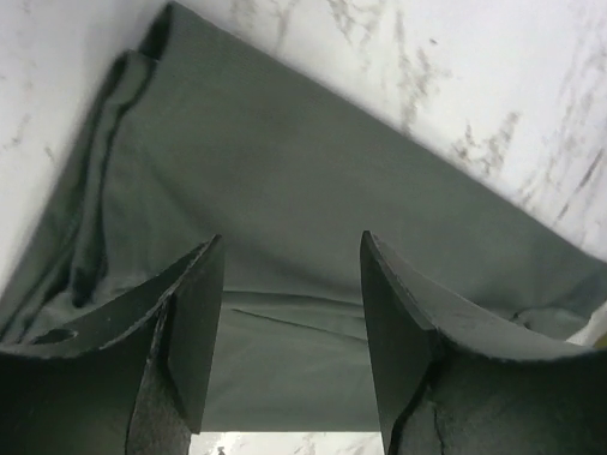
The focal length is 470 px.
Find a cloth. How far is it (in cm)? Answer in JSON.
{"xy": [206, 139], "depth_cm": 21.6}
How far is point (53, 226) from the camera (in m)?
0.197
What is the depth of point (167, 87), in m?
0.189
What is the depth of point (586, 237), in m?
0.489
